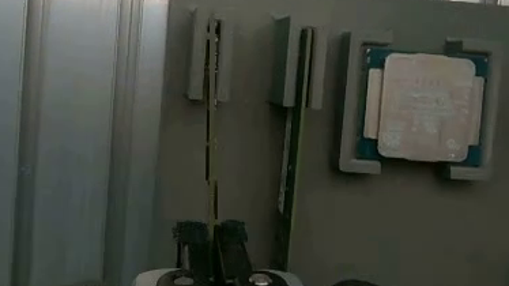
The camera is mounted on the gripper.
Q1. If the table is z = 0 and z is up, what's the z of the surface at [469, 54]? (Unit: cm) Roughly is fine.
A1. 2 centimeters

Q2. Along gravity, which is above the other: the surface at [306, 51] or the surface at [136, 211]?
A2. the surface at [306, 51]

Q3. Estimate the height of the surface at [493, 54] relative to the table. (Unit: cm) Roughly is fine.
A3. 2 centimeters

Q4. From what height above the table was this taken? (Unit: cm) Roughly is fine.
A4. 23 centimeters

